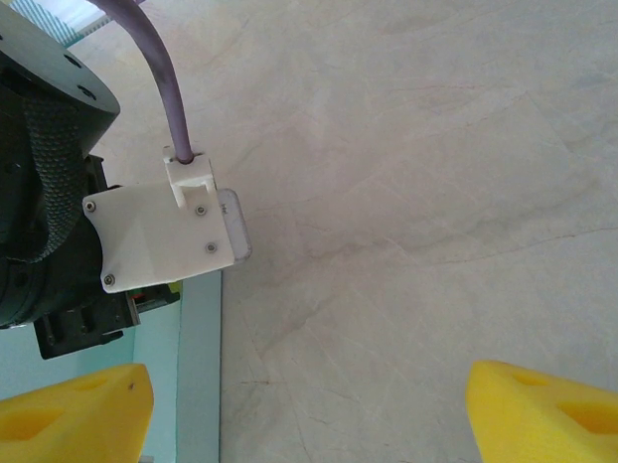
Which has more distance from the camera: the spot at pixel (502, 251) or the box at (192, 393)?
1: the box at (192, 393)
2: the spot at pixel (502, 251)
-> 1
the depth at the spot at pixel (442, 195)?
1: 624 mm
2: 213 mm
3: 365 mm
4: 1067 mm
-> 2
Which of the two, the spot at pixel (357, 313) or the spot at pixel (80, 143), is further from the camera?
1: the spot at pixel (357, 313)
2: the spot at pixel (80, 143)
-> 1
